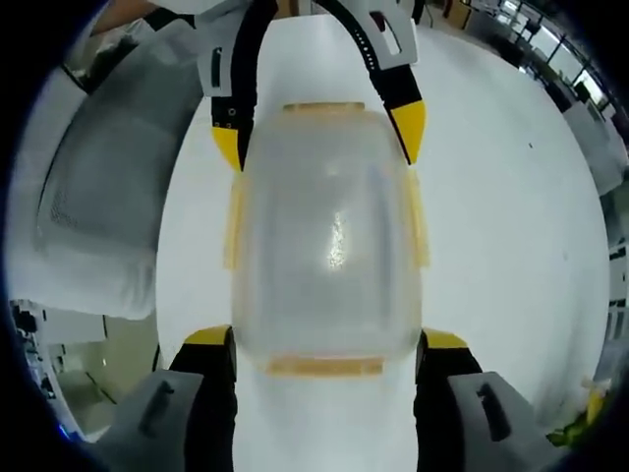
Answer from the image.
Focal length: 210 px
Operator: Tell me the distance between the spot at 422,92 and the spot at 224,106. Measure in cm. No need to be exact. Digits only.
Robot: 28
Operator: Give the depth of the spot at 209,262 relative to the camera. Measure in cm. No need to be exact. Digits only.
Robot: 19
Operator: distance from camera to the spot at 273,107? Measure in cm. No need to be exact. Digits only.
Robot: 23
Operator: Which one is more in the foreground, the spot at 289,243 or the spot at 226,202?
Robot: spot at 289,243
Operator: Between the spot at 224,106 and the spot at 422,92, which is at greater depth?
Robot: spot at 422,92
Operator: What is the true 3D distance from the spot at 226,202 to the spot at 289,243? Measure in cm. No need to be exact. Digits only.
Robot: 10
